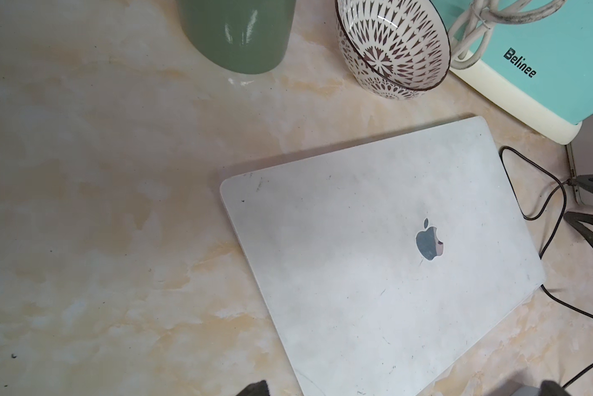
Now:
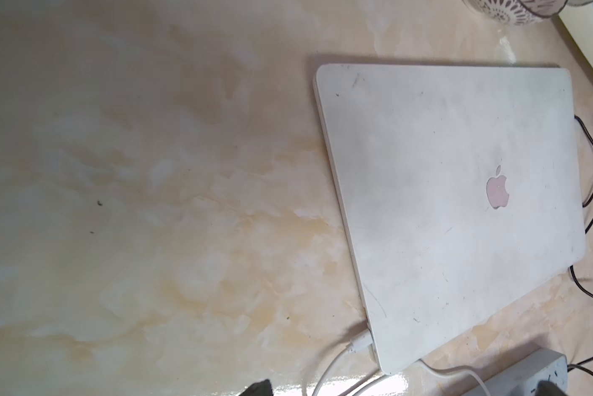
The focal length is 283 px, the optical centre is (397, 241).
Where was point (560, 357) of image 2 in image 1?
hidden
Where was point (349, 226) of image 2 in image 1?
[272, 316]
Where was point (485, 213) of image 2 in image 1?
[419, 267]
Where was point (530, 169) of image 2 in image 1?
[461, 213]
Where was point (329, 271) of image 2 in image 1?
[261, 363]
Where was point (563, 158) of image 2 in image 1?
[496, 194]
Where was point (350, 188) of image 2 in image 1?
[267, 279]
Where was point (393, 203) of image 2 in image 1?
[316, 282]
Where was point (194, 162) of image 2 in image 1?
[108, 294]
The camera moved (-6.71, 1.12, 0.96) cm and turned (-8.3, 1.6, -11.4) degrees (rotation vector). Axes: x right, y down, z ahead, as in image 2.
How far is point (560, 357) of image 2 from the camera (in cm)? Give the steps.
Match in image 1: hidden, so can't triangulate
Depth by eye ≈ 31.1 cm
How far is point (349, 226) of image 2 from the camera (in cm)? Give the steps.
Match in image 1: (272, 316)
Lens distortion: small
With the camera's turn undone = (272, 316) rotated by (8.3, -1.6, 11.4) degrees = (257, 248)
Shift in x = 257 − 349 = -92 px
Pixels from centre = 257 − 397 = -140 px
Depth = (focal length × move right − pixels from centre × move ahead) / shift = (283 × (-6.71) − (-140) × 0.96) / (-92) = (-1898.93 − (-134.4)) / (-92) = -1764.53 / (-92) = 19.2 cm
